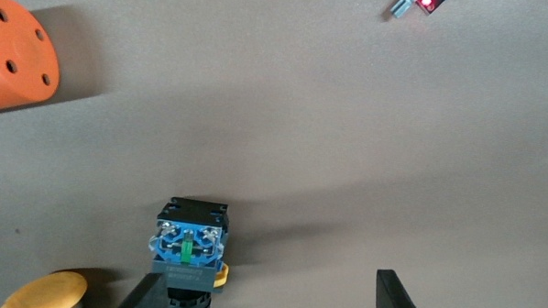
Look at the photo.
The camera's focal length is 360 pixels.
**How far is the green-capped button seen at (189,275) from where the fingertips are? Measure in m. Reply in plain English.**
The straight-line distance between the gripper tips and the green-capped button seen at (189,275) is 0.049 meters.

